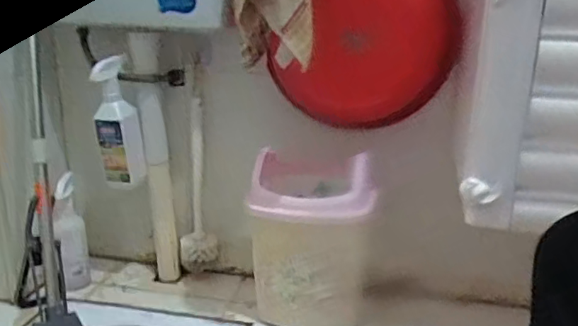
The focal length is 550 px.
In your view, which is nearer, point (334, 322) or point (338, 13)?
point (338, 13)

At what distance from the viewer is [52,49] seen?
3.426 feet

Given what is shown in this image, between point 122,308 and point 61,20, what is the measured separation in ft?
1.822

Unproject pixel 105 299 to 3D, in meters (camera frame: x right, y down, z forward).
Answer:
(-0.375, 0.278, 1.113)

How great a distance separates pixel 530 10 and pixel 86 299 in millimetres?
965

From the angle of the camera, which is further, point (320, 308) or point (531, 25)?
point (320, 308)

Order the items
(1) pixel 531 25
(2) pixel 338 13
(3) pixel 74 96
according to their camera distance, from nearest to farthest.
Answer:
(1) pixel 531 25, (2) pixel 338 13, (3) pixel 74 96

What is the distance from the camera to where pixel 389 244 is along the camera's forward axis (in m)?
0.996

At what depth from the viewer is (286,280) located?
3.269 ft

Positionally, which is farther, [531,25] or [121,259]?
[121,259]

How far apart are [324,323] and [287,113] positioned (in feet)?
1.556

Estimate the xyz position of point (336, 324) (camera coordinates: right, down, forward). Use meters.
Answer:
(0.091, 0.308, 1.043)

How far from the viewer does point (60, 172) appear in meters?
1.064

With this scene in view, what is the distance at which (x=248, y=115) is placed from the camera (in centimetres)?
119.3

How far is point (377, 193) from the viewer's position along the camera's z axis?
95.0cm

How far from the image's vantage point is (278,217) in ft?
3.065

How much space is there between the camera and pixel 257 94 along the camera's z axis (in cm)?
114.4

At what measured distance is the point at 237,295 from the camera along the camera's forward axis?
3.732 feet

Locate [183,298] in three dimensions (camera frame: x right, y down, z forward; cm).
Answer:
(-21.6, 27.6, 111.5)

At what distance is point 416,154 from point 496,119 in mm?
389

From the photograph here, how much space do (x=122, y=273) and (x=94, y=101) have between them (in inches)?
15.13

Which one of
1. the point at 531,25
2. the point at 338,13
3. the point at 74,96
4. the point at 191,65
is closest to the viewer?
the point at 531,25

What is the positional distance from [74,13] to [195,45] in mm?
202
